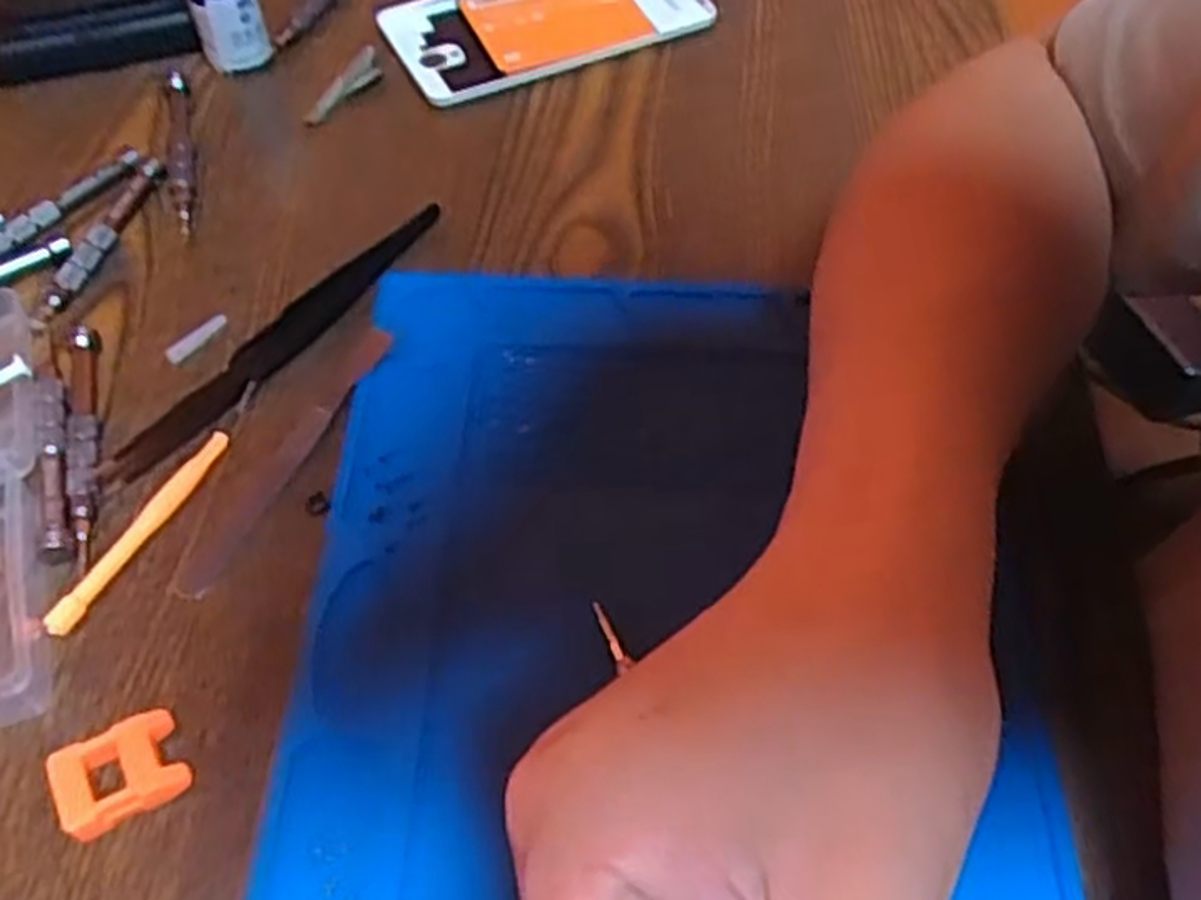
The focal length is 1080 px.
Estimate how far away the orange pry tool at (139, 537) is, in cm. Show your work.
Edge pixels: (228, 434), (48, 635)
Real span across the line of sight: about 9.0 cm
Span in pixels = sqrt((228 - 48)^2 + (635 - 434)^2) = 270 px
Depth = focal length * real span / span in pixels = 1080 * 9.0 / 270 = 36.0 cm
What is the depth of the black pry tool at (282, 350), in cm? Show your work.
Edge pixels: (115, 481), (439, 205)
Real span across the line of sight: about 16.1 cm
Span in pixels = sqrt((439 - 115)^2 + (481 - 205)^2) = 426 px
Depth = focal length * real span / span in pixels = 1080 * 16.1 / 426 = 40.8 cm
